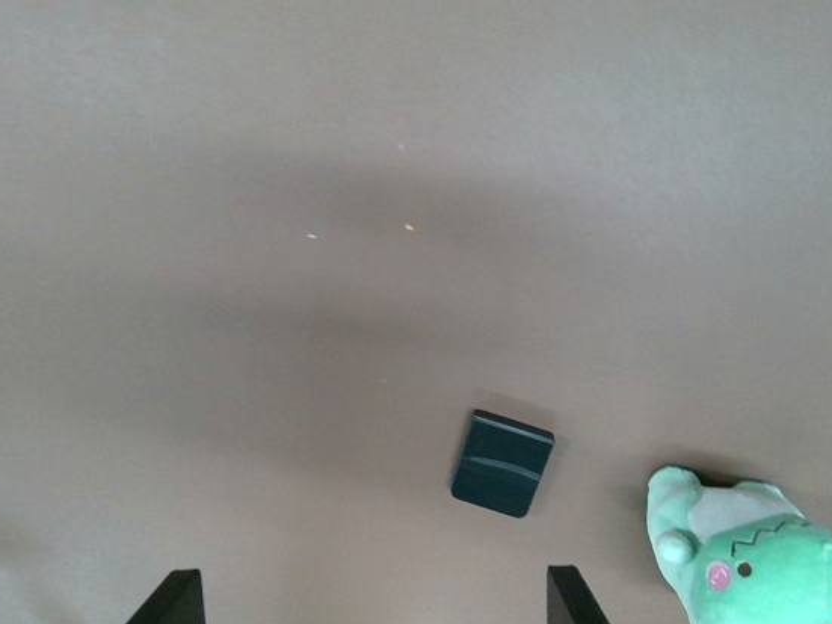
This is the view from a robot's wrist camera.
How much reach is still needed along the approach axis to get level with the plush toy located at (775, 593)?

around 6.0 in

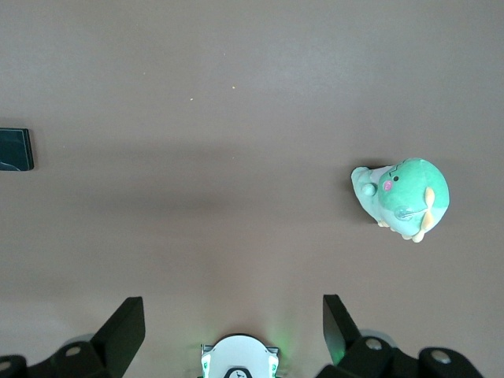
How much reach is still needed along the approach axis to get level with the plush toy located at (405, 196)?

around 11.6 in

